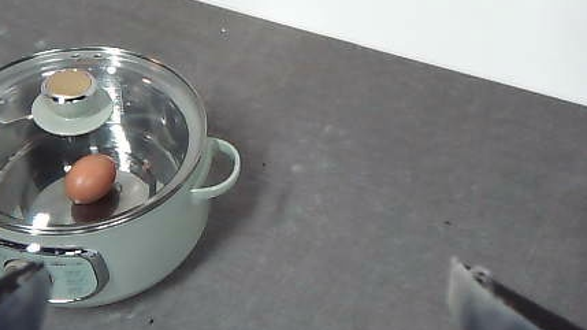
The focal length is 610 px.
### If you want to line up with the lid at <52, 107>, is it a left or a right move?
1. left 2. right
1.

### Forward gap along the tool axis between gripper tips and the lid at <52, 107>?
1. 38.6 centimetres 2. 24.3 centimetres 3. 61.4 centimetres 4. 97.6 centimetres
1.

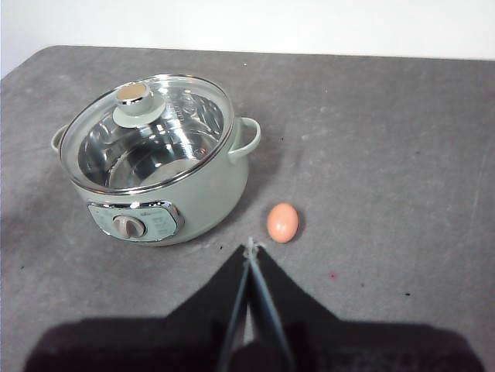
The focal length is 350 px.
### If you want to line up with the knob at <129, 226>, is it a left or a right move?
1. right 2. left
2.

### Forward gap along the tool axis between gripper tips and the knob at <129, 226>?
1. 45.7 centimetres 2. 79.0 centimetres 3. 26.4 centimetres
3.

